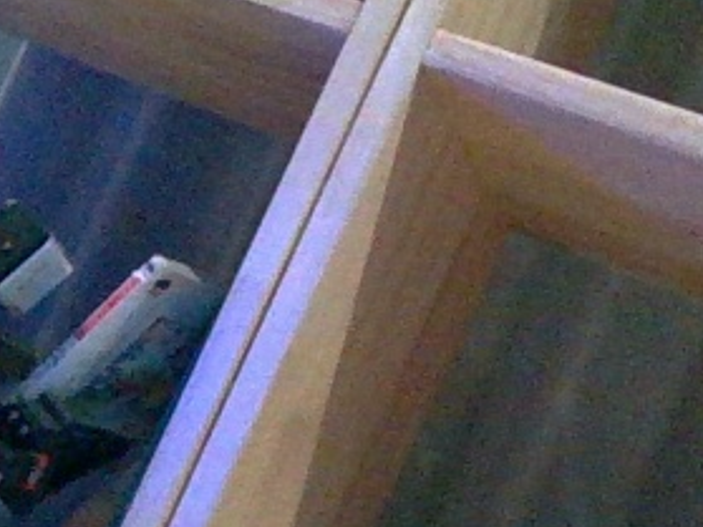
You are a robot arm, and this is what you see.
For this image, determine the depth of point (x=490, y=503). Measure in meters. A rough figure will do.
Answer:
0.79 m
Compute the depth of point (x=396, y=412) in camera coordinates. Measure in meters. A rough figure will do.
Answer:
0.62 m
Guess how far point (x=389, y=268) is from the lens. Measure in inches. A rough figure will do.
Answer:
20 in
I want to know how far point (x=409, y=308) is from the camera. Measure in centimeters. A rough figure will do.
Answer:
57 cm
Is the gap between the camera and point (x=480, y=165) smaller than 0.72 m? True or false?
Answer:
true
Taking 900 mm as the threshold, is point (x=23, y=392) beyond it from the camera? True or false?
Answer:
false
